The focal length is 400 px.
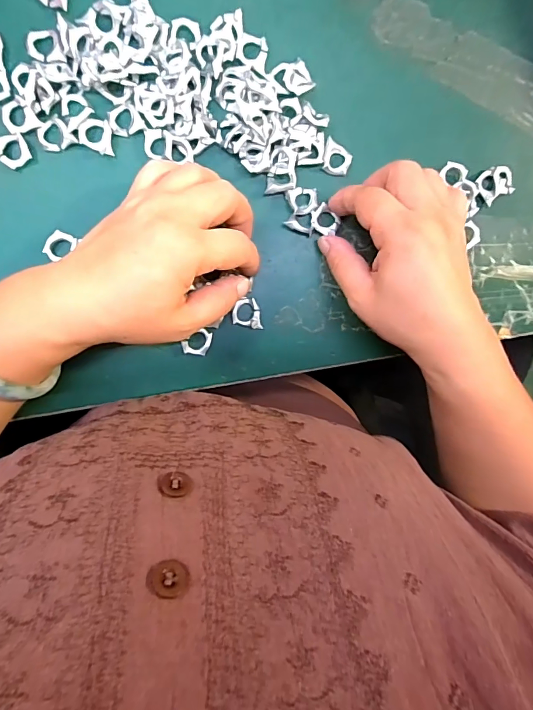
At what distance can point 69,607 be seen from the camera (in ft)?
0.45

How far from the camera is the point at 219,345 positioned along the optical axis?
27.7cm

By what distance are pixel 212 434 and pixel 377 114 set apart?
0.24 metres

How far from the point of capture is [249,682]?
0.444ft

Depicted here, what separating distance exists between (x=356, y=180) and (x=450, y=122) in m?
0.08

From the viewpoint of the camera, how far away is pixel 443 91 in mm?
274

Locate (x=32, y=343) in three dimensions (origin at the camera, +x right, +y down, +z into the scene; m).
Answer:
(-0.120, -0.006, 0.203)

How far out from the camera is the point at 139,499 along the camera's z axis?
0.545ft

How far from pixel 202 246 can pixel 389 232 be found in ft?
0.34

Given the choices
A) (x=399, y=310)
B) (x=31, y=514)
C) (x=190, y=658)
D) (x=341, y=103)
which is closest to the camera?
(x=190, y=658)

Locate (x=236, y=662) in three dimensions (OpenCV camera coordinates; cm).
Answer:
(-1.0, 10.3, 13.9)

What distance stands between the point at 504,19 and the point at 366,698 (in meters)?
0.39

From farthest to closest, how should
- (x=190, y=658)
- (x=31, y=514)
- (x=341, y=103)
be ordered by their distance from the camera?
(x=341, y=103) → (x=31, y=514) → (x=190, y=658)

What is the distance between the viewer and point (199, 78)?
248 mm

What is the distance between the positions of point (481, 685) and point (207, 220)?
22.9 centimetres

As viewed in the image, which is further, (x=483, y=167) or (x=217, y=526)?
(x=483, y=167)

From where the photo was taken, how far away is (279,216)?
27.2 centimetres

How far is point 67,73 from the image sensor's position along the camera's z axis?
24.0 cm

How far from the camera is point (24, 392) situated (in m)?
0.22

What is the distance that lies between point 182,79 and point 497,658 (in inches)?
12.89

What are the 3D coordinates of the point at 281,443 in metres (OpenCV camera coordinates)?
(0.008, 0.046, 0.209)

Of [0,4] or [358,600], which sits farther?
[0,4]
